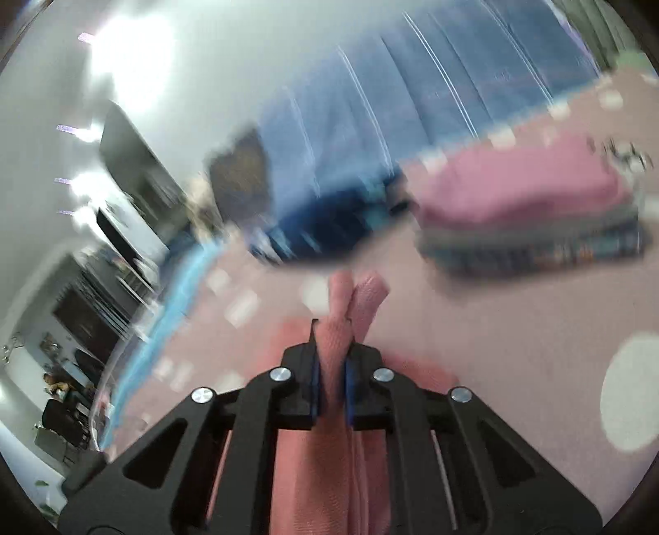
3D dist the surface at (x=244, y=187) to the surface at (x=287, y=398) - 1311mm
the surface at (x=254, y=396) camera range - 67mm
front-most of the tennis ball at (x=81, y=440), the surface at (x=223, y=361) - not in this picture
pink garment position in the image - (x=342, y=301)
